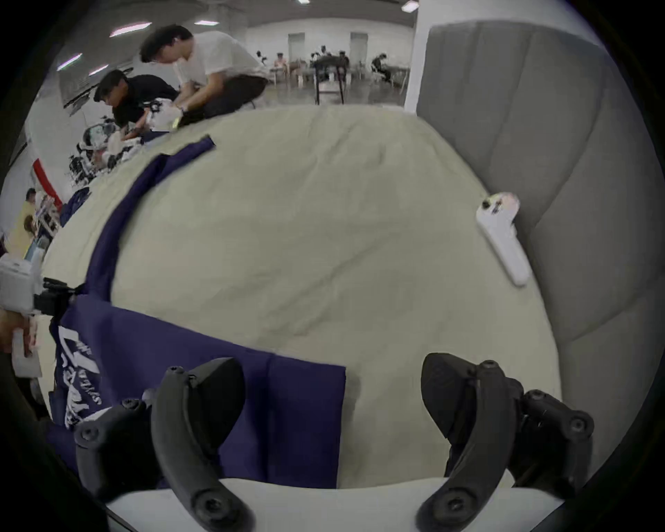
Guess how far the spot at pixel (484, 231) is from the lens.
(A) 8.0 centimeters (B) 20.3 centimeters (C) 32.3 centimeters (D) 12.7 centimeters
(B)
Along the viewing direction, how far away is the spot at pixel (247, 176)?
(A) 49.3 centimeters (B) 26.0 centimeters
(B)
Work out how far the spot at pixel (468, 193) is from the camera's viewpoint.
(A) 25.4 centimeters (B) 41.6 centimeters (C) 68.2 centimeters (D) 15.5 centimeters
(A)
How far back from the lens is the spot at pixel (253, 396)?
(A) 11.1 centimeters (B) 7.5 centimeters (C) 3.5 centimeters (D) 5.1 centimeters
(A)
Say the depth of the spot at pixel (303, 202).
(A) 38.6 centimeters (B) 22.4 centimeters (C) 7.5 centimeters (D) 13.0 centimeters
(B)
